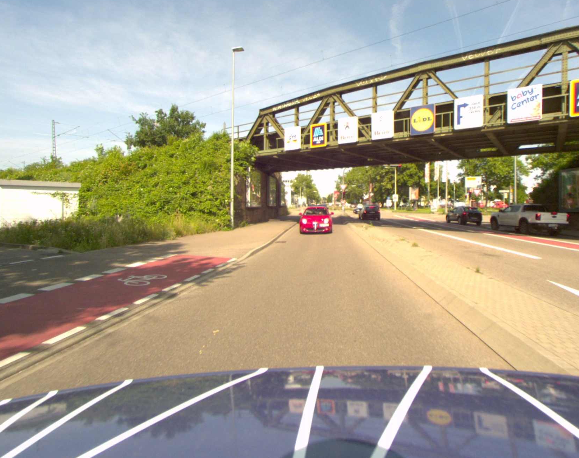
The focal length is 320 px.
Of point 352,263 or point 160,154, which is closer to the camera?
point 352,263

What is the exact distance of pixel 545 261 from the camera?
9153 millimetres

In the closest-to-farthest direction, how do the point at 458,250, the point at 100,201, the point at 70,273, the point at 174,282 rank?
the point at 174,282
the point at 70,273
the point at 458,250
the point at 100,201

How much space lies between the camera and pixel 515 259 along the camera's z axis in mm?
9623

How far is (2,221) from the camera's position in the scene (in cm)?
1585

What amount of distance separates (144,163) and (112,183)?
2533 millimetres

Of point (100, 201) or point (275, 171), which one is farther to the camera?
point (275, 171)

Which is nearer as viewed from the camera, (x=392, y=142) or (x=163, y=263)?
(x=163, y=263)

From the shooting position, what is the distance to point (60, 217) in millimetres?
17459

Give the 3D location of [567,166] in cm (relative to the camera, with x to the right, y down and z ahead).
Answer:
(1881, -416, 1951)

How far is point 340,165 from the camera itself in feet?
97.4

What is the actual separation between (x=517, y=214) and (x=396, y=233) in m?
7.69

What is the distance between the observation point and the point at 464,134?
565 inches

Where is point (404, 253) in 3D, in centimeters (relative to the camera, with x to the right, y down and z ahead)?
(351, 74, 939)

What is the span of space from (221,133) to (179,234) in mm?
13138

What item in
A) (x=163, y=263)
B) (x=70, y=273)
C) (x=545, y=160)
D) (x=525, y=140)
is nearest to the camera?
(x=70, y=273)

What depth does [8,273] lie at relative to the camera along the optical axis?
784cm

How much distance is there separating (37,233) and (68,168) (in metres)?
38.5

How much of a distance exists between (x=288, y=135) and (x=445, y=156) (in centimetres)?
1236

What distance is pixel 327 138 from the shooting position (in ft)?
68.1

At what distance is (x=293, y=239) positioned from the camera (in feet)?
50.4

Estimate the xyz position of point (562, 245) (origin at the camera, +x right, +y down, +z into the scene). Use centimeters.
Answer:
(1246, 78, 1345)

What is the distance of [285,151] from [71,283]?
16.2 m
